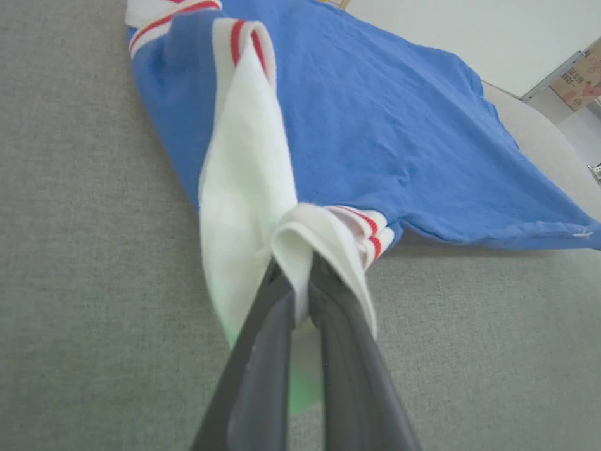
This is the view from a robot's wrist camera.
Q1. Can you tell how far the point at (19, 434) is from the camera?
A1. Looks like 9.7 centimetres.

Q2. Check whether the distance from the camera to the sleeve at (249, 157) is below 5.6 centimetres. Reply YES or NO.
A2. NO

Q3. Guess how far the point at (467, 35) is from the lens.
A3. Roughly 114.3 centimetres from the viewpoint.

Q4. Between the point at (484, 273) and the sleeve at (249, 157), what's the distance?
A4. roughly 22.0 centimetres

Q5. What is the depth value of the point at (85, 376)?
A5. Close to 11.1 centimetres.

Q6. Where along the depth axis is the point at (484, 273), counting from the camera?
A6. Depth: 24.2 centimetres.

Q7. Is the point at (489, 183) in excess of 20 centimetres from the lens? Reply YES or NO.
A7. YES

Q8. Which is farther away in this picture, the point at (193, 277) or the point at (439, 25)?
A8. The more distant is the point at (439, 25).

